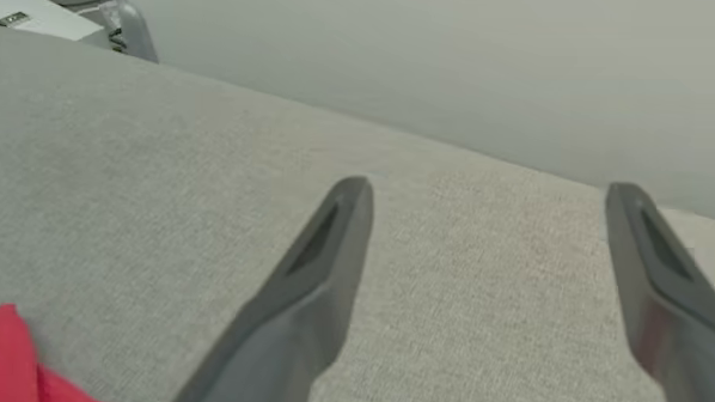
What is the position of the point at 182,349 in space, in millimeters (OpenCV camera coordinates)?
(-90, 77, 339)

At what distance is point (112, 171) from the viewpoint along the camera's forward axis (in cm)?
44.5

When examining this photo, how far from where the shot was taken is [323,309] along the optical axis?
87 mm

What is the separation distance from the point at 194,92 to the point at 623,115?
40.4cm

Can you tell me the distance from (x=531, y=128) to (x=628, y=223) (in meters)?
0.565

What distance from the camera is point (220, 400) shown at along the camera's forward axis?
7.2cm

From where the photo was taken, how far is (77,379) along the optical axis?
33.4 centimetres

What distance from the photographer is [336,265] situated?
9.0 cm

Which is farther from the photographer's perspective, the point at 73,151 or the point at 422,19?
the point at 422,19

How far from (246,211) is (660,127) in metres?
0.397

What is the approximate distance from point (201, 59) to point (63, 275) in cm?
56.4

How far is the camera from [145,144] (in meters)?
0.467

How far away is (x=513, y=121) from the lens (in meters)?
0.637

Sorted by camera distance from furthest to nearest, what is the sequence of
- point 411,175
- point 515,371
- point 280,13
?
point 280,13
point 411,175
point 515,371

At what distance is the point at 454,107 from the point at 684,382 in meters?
0.620

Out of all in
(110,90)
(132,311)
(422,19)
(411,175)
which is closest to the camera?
(132,311)

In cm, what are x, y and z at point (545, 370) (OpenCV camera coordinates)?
(10.0, 9.0, 31.2)

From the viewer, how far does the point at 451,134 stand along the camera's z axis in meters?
0.702

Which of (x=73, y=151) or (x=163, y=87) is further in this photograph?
(x=163, y=87)

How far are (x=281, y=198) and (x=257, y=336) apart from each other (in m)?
0.340

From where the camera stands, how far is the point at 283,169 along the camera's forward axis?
440mm

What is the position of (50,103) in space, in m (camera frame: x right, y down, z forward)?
(-0.244, -0.080, 0.514)

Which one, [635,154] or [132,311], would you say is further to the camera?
[635,154]
